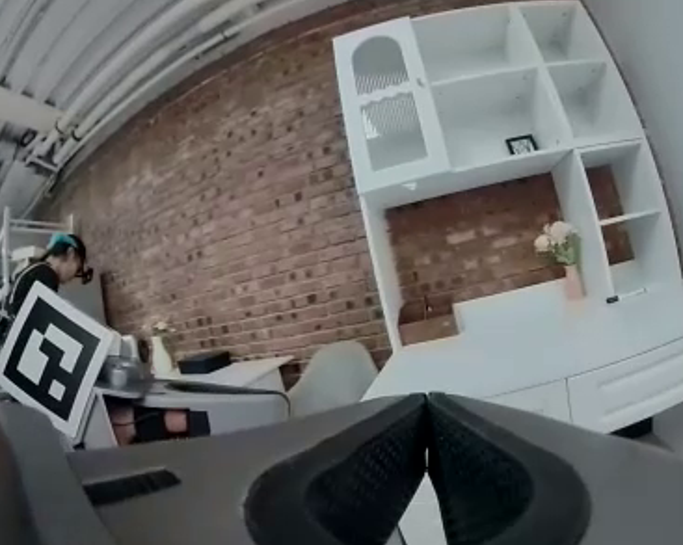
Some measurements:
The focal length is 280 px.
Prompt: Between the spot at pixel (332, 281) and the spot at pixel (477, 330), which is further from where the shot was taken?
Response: The spot at pixel (332, 281)

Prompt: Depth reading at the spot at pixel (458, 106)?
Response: 0.91 m

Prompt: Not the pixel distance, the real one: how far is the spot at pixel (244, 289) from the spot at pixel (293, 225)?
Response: 0.41 m

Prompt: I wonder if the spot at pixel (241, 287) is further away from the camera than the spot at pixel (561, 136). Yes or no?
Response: Yes

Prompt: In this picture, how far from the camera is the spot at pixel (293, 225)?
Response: 1.33 m

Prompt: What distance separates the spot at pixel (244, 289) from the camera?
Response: 1.44 m

